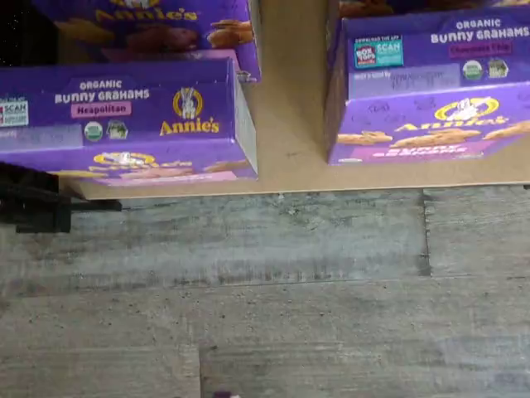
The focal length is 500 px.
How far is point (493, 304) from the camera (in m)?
0.50
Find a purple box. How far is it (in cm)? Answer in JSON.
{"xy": [118, 31], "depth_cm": 35.1}
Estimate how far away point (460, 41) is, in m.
0.26
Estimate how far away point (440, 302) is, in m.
0.51
